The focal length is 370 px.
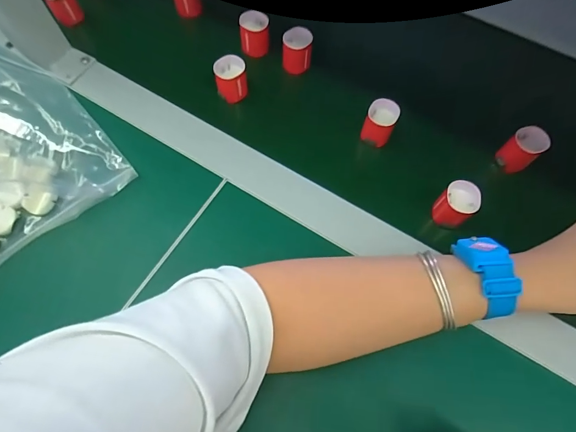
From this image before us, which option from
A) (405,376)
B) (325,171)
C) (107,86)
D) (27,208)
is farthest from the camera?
(325,171)

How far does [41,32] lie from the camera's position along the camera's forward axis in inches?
14.17

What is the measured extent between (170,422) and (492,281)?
0.687 ft

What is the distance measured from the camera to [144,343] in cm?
16.4

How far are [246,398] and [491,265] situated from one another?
7.10 inches

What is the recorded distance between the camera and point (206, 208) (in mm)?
328

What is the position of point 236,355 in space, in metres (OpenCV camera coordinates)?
(-0.028, 0.077, 0.203)

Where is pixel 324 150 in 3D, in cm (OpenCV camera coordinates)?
(5.1, -9.1, 51.3)

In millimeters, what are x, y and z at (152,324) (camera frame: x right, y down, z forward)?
(-66, 53, 180)

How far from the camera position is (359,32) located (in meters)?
0.61

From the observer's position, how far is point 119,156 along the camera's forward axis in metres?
0.34

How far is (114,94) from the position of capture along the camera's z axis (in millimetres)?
376

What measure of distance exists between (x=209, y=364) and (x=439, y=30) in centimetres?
59.2

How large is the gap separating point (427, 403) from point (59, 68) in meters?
0.47

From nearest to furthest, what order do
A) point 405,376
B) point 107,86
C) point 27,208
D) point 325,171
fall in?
point 405,376
point 27,208
point 107,86
point 325,171

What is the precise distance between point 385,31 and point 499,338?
506 millimetres

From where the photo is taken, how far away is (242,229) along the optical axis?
32.9 centimetres

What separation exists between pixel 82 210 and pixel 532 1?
2.640 ft

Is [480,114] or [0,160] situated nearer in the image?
[0,160]

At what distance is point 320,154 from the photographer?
514 mm

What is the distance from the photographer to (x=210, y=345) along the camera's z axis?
0.606ft

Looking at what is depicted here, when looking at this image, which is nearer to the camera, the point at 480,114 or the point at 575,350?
the point at 575,350

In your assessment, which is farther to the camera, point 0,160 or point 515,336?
point 0,160
